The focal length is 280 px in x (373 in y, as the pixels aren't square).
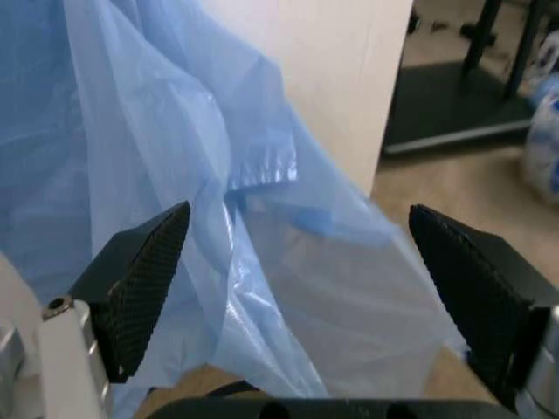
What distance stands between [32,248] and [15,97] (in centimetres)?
13.3

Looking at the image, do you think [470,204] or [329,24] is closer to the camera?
[329,24]

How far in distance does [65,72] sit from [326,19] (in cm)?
34.6

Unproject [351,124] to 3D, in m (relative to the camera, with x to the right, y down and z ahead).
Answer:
(0.154, -0.136, 0.592)

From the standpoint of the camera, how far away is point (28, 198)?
29.2 centimetres

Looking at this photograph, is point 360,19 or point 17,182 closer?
point 17,182

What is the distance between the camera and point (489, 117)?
1100 mm

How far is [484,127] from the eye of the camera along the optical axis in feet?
3.46

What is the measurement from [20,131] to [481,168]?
1238 mm

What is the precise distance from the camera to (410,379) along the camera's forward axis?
1.933 feet

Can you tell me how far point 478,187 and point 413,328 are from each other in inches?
21.98

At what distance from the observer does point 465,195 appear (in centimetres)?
93.4

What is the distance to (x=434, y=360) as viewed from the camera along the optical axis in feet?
2.00

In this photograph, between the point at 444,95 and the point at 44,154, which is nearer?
the point at 44,154

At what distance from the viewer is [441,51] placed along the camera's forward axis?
68.15 inches

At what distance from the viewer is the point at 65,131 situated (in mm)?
281

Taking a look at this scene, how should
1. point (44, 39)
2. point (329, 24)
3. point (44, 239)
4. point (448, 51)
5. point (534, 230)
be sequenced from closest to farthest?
point (44, 39)
point (44, 239)
point (329, 24)
point (534, 230)
point (448, 51)

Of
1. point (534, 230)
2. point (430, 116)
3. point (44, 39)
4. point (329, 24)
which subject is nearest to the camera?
point (44, 39)

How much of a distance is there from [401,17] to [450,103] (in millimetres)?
791

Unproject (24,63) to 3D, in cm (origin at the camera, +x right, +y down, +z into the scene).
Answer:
(-21.9, -9.6, 24.3)

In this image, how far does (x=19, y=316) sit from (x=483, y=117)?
1403mm

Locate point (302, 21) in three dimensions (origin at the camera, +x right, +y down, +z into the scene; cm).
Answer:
(3.6, -20.7, 41.1)

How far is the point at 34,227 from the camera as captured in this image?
1.009ft
